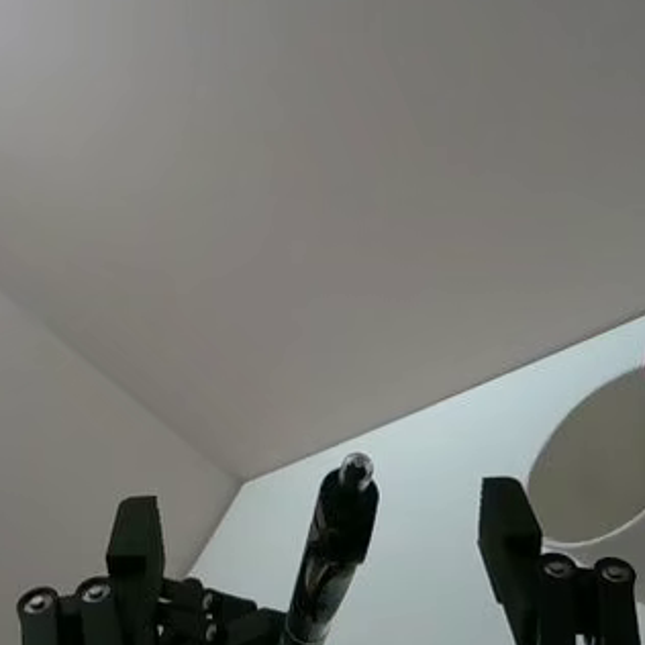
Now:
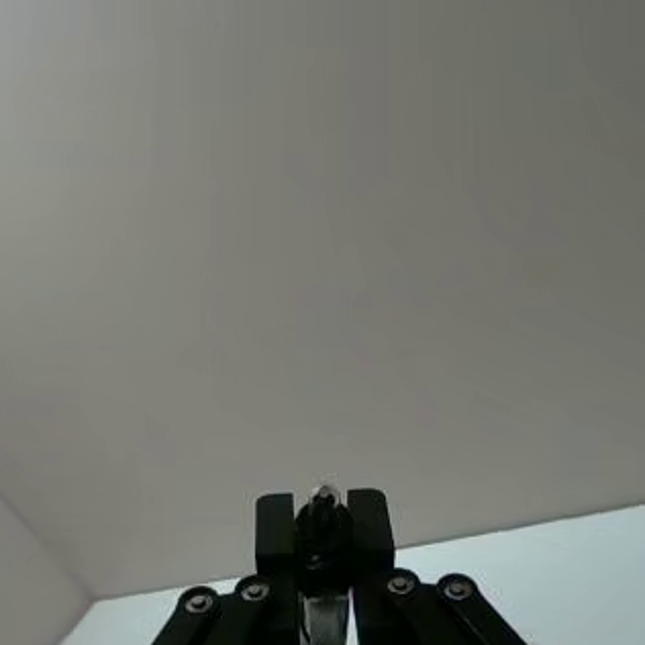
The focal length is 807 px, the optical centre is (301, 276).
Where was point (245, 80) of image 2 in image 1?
out of view
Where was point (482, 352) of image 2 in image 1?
[559, 153]
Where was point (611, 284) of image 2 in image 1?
out of view
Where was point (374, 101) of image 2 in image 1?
out of view
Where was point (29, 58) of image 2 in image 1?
out of view
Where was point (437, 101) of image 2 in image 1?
out of view
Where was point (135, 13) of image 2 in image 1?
out of view
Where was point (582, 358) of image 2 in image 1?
out of view
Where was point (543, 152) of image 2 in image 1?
out of view
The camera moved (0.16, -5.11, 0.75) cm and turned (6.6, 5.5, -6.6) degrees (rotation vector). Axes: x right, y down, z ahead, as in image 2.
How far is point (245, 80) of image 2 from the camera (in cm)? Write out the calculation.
Same point in image 1: out of view, so can't triangulate
Depth by eye: about 49.4 cm
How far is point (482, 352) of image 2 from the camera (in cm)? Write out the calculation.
Same point in image 1: (559, 153)
Lens distortion: small
Corrected for the turn = (559, 153) rotated by (-6.6, -5.5, 6.6) degrees = (481, 274)
Shift in y = 274 - 352 = -78 px
Pixels from centre = 274 - 276 = -2 px
Depth = (focal length * move down - pixels from centre * move ahead) / shift = (807 * (-5.11) - (-2) * 0.75) / (-78) = (-4123.77 - (-1.5)) / (-78) = -4122.27 / (-78) = 52.8 cm
